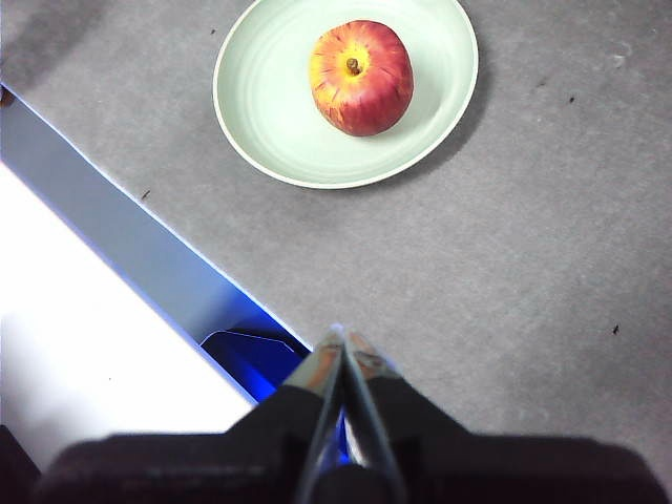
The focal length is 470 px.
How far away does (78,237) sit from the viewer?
373 mm

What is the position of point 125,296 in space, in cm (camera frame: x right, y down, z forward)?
(-16.5, 3.5, 35.8)

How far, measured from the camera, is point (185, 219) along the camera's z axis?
36.3 cm

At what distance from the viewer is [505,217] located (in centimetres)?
32.5

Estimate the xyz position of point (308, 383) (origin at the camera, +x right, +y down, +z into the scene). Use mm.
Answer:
(-7, 27, 97)

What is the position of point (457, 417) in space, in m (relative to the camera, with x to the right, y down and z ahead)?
(0.069, 0.103, 0.292)

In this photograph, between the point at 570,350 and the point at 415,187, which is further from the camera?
the point at 415,187

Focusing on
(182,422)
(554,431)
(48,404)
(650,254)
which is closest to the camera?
(554,431)

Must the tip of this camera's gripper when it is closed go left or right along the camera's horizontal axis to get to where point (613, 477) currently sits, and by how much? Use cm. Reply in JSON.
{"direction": "right", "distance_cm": 3.1}

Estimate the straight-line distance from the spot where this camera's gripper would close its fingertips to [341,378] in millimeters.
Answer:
20

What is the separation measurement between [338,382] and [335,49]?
0.253m

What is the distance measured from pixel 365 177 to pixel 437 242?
0.067 meters

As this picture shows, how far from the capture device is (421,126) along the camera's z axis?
353mm

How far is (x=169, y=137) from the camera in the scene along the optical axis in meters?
0.390

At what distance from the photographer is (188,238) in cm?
35.7

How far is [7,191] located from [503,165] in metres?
0.403

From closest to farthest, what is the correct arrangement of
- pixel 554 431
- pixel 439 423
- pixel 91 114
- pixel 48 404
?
pixel 439 423, pixel 554 431, pixel 48 404, pixel 91 114

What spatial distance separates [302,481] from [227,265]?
286 millimetres

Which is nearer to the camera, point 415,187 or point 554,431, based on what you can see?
point 554,431

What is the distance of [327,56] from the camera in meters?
0.308

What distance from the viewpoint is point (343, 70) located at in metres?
0.306

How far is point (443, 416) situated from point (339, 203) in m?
0.272

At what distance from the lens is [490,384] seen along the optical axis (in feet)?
0.966

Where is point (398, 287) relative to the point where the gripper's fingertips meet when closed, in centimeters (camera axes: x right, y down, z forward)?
(3.7, -0.1, 18.9)

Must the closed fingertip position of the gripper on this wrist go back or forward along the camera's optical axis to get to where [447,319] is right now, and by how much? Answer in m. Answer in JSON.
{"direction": "forward", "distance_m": 0.177}

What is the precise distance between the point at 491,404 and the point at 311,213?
0.178m

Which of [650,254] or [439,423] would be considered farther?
[650,254]
